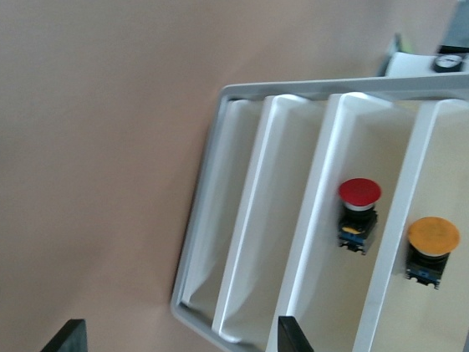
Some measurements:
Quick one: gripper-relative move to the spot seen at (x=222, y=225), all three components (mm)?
33 millimeters right, 13 millimeters up and 242 millimeters forward
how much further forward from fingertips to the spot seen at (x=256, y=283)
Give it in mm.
183 millimeters
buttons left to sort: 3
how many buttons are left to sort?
There are 3 buttons left to sort.
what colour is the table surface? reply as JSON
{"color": "light brown"}
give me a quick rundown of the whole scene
A divided tray with long white compartments and a grey rim sits on a plain tan surface. Two push buttons, one with a red cap and one with an orange cap, are in separate compartments on the right. Dark gripper tips show at the bottom edge, and some blurry items are at the top right.
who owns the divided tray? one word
Unknown
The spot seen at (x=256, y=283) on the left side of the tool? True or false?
false
